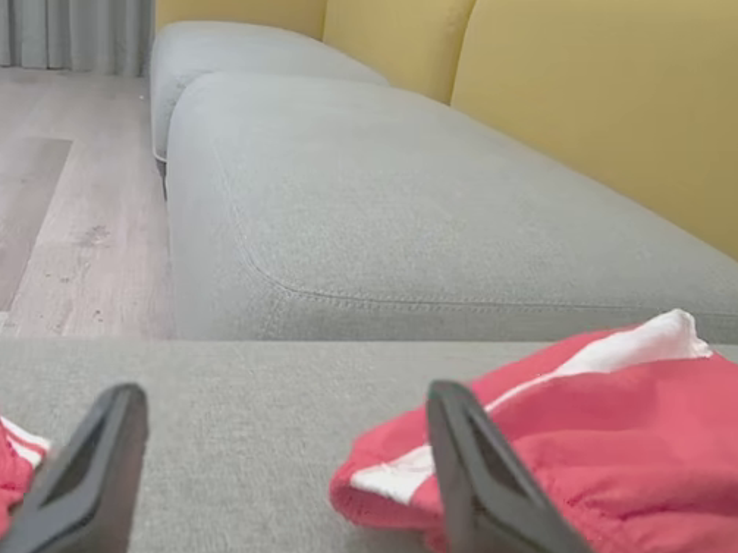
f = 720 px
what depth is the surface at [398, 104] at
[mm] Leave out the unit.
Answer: 1270
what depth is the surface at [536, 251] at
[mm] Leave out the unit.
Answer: 675
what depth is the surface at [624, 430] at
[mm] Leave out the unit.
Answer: 291
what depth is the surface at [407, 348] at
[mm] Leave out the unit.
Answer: 420
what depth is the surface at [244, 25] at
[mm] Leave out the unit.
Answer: 2449
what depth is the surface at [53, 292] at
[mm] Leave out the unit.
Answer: 1180
